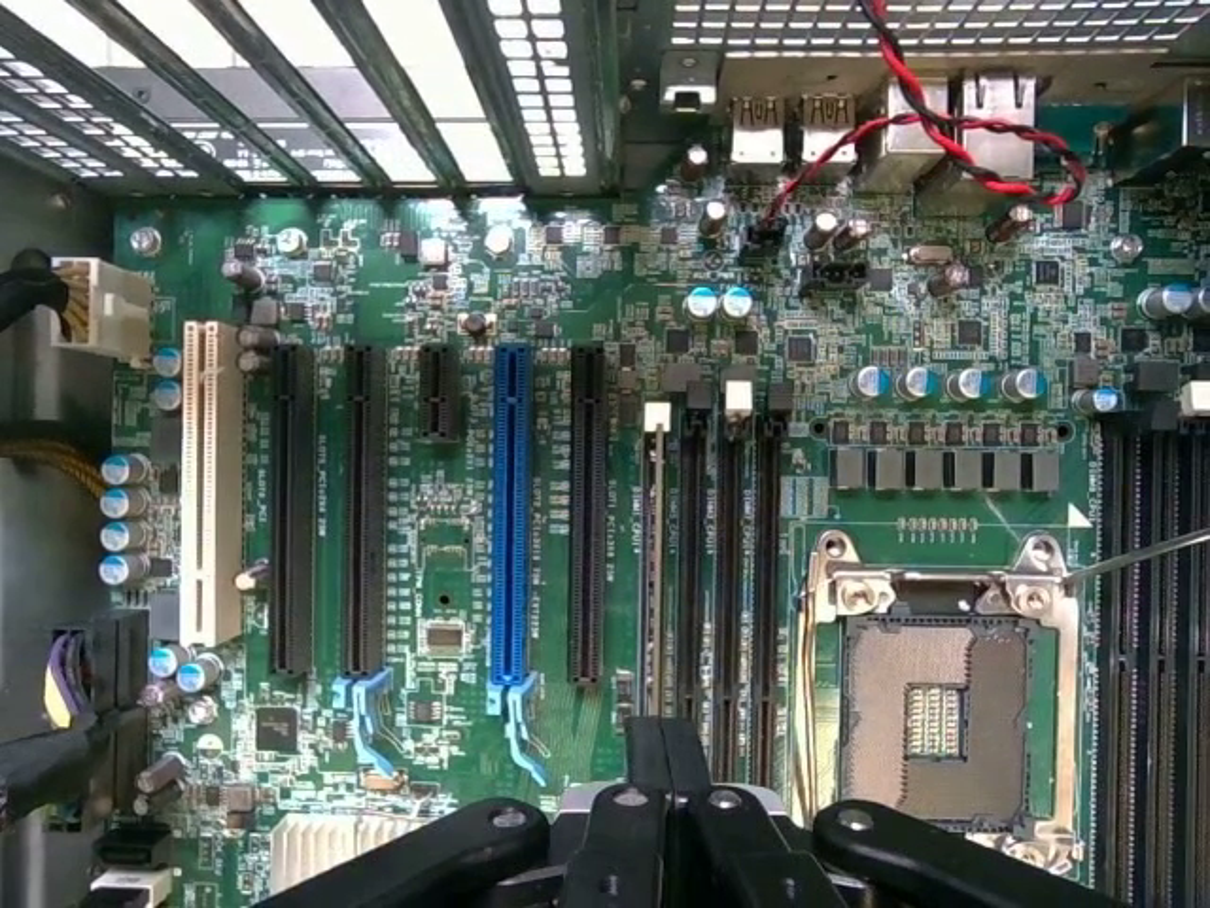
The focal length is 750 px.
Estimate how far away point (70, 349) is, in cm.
19.8
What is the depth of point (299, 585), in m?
0.205
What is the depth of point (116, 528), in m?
0.201
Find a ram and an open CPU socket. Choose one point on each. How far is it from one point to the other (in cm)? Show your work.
Ram: at (656, 570), depth ≈ 18.3 cm
Open CPU socket: at (934, 710), depth ≈ 20.3 cm
Gap in the image plane ≈ 8.8 cm
Depth gap = 20.3 - 18.3 = 2.0 cm
Total distance = √(gap in the image plane² + depth gap²) = √(8.8² + 2.0²) = 9.0 cm
